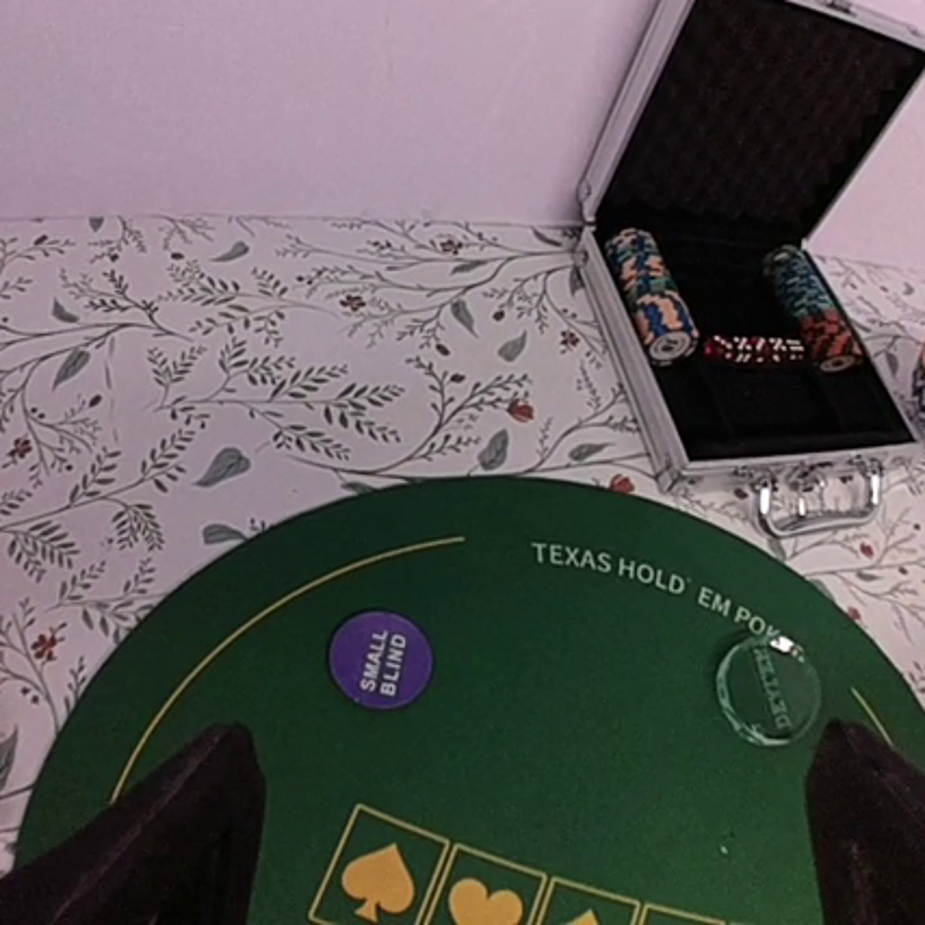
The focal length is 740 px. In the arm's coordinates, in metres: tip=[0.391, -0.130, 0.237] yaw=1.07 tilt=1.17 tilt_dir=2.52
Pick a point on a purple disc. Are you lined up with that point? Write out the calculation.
Purple disc: at (382, 655)
Spot straight below the gripper: (386, 864)
Error right in the picture ≈ -0.010 m
Error up in the picture ≈ 0.095 m
Picture right, in the arm's axes = (cos(yaw), sin(yaw)) = (cos(1.07), sin(1.07)) = (0.480, 0.877)
Picture up, in the arm's axes = (-sin(yaw), cos(yaw)) = (-0.877, 0.480)
Move = error right × picture right + error up × picture up = -0.010 × (0.480, 0.877) + 0.095 × (-0.877, 0.480) = (-0.088, 0.037) m
Goal = tip + move = (0.391, -0.130) + (-0.088, 0.037) = (0.303, -0.093) m
Distance to move = √((-0.088)² + 0.037²) = 0.095 m
Lined up (within 0.02 m)? 0.095 ≥ 0.02, so no
